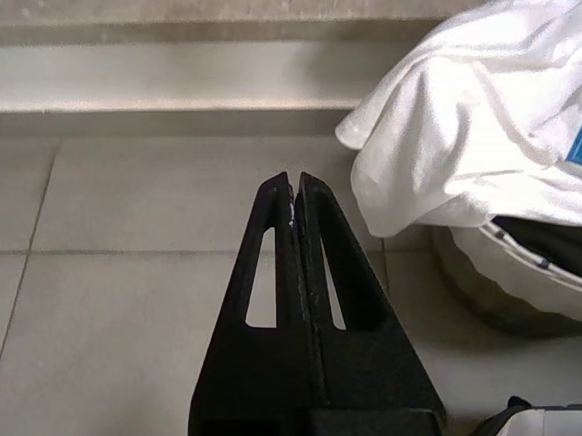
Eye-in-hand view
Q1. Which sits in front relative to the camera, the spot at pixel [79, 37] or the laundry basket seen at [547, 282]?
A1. the laundry basket seen at [547, 282]

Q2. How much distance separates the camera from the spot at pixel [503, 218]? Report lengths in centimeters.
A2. 46.5 cm

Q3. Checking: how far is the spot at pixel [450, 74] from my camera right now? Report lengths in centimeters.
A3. 46.5 cm

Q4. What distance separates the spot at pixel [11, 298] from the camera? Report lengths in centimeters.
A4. 73.6 cm

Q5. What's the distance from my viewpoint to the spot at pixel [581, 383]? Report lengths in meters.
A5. 0.724 m

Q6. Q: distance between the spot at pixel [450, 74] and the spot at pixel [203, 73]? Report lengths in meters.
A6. 0.440 m

